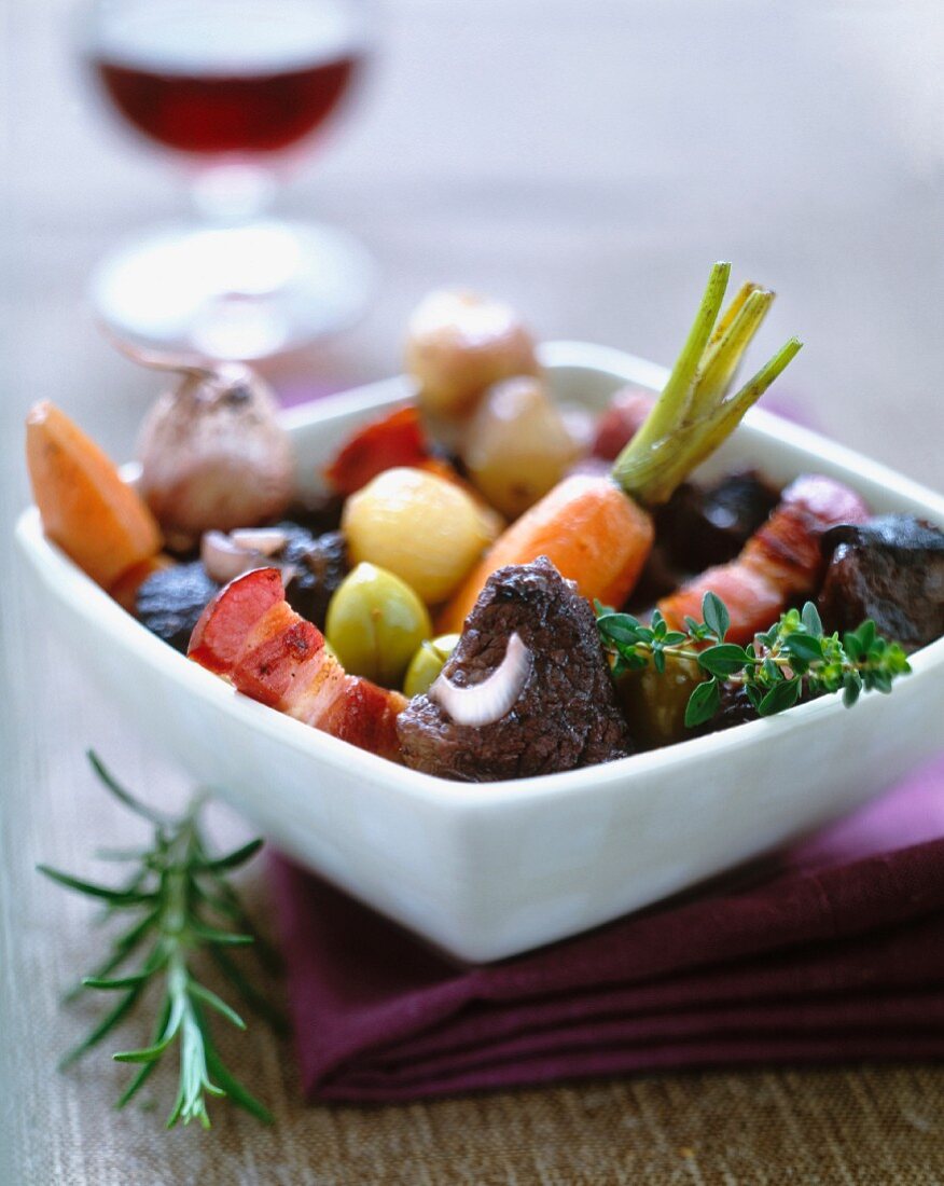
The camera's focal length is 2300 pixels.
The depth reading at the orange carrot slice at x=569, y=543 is 0.448 metres.
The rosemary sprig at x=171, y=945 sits 0.446 metres from the camera.
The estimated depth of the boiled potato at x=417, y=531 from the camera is 0.463 metres.
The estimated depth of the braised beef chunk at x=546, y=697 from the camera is 0.407 metres.
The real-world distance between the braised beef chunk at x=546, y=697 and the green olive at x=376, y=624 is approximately 0.049 metres.
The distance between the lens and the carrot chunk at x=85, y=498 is 0.463 metres.
